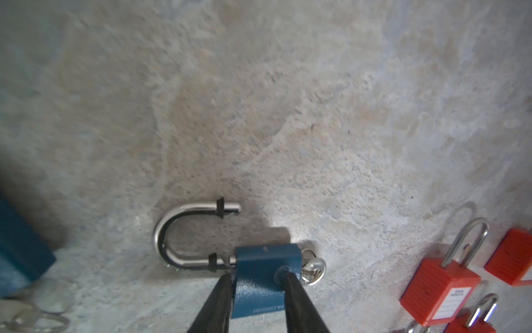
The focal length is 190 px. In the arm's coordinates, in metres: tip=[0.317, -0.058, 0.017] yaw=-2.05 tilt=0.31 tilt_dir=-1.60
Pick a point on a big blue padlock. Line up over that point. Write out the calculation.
Big blue padlock: at (261, 265)
Going straight down, the gripper lands at: (254, 284)
Gap right in the picture ≈ 0.004 m
Gap up in the picture ≈ 0.010 m
Picture right, in the arm's axes = (cos(yaw), sin(yaw)) = (cos(-2.05), sin(-2.05)) = (-0.461, -0.887)
Picture up, in the arm's axes = (-sin(yaw), cos(yaw)) = (0.887, -0.461)
Move = gap right * picture right + gap up * picture up = 0.004 * (-0.461, -0.887) + 0.010 * (0.887, -0.461) = (0.007, -0.008) m
Target = tip + move = (0.317, -0.058) + (0.007, -0.008) = (0.324, -0.066) m
Length of the move = sqrt(0.007^2 + (-0.008)^2) = 0.011 m
Already lined up (within 0.02 m)? 0.011 < 0.02, so yes
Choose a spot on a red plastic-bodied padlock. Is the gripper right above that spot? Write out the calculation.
Red plastic-bodied padlock: at (442, 285)
Going straight down, the gripper lands at: (254, 284)
Gap right in the picture ≈ 0.141 m
Gap up in the picture ≈ -0.036 m
Picture right, in the arm's axes = (cos(yaw), sin(yaw)) = (cos(-2.05), sin(-2.05)) = (-0.461, -0.887)
Picture up, in the arm's axes = (-sin(yaw), cos(yaw)) = (0.887, -0.461)
Move = gap right * picture right + gap up * picture up = 0.141 * (-0.461, -0.887) + (-0.036) * (0.887, -0.461) = (-0.097, -0.108) m
Target = tip + move = (0.317, -0.058) + (-0.097, -0.108) = (0.220, -0.166) m
Length of the move = sqrt((-0.097)^2 + (-0.108)^2) = 0.145 m
Lined up (within 0.02 m)? 0.145 >= 0.02, so no
